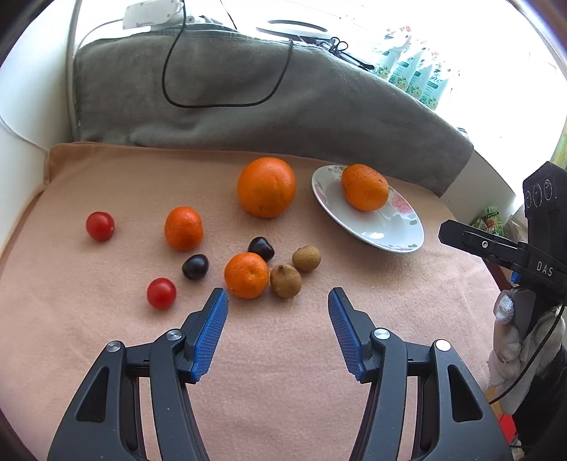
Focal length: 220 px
Q1. Guess how far pixel (430, 176) is from the lens. (Unit: centimetres) Just the number.
A1. 41.5

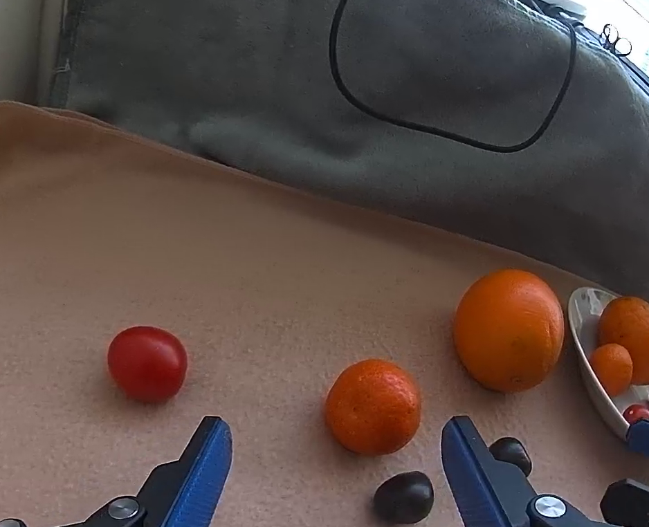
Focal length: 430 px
Q2. Guess how far pixel (117, 207) is from the lens. (Unit: centimetres) Just the number.
A2. 23.3

